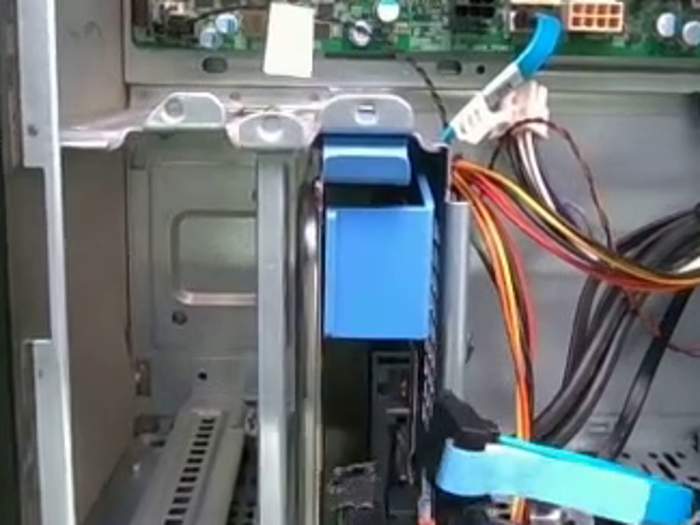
What's the camera-distance offset of the spot at pixel 612,7 beyond the spot at pixel 395,237 (inches)?
The front-to-back separation from the spot at pixel 395,237 back to the spot at pixel 612,7 is 4.8 inches.
Along the viewing direction, how far away is the spot at pixel 186,504 (inches)?
The z-distance from the camera to the spot at pixel 186,504 is 10.3 inches.
At what distance from the camera does the spot at pixel 686,409 appear (inches)?
Relative to the camera, the spot at pixel 686,409 sits at a depth of 13.8 inches.
